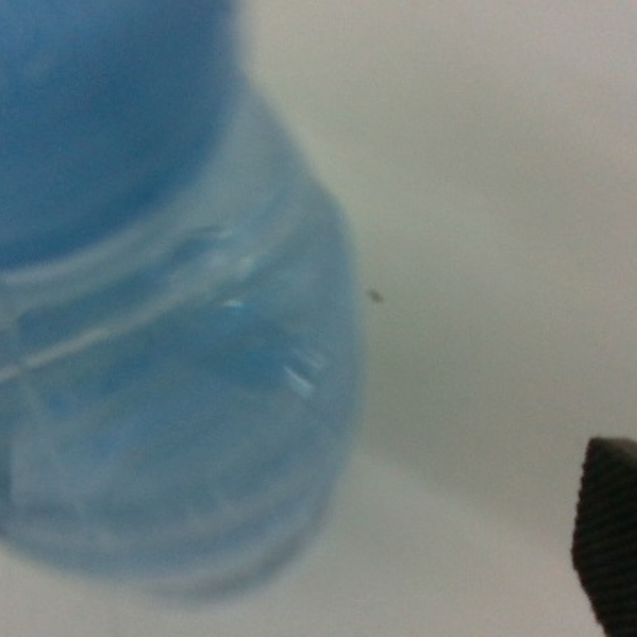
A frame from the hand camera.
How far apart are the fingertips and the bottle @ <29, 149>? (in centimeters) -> 15.4 cm
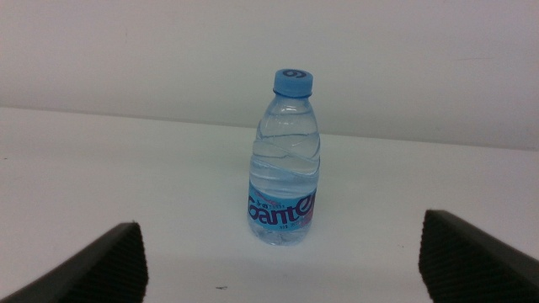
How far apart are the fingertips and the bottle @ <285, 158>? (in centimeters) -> 21.2 cm
